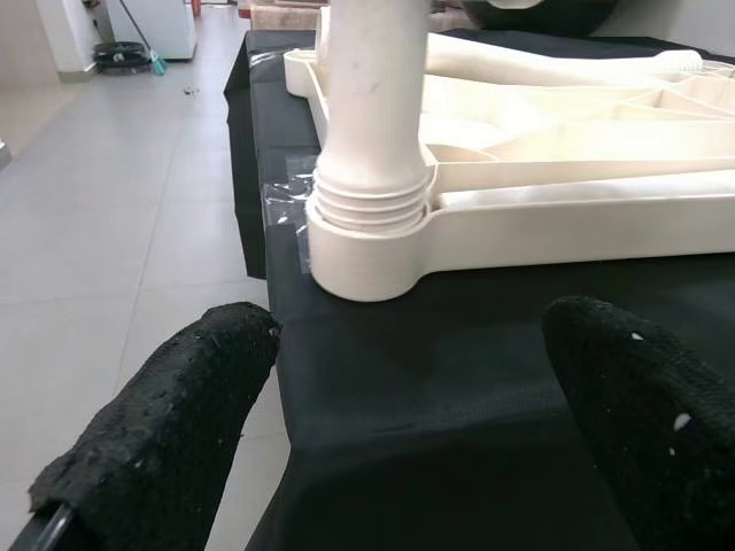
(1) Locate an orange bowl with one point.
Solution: I can't answer that: there isn't an orange bowl in the photo.
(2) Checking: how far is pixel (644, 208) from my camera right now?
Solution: 254mm
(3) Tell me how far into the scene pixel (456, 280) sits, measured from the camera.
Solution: 260mm
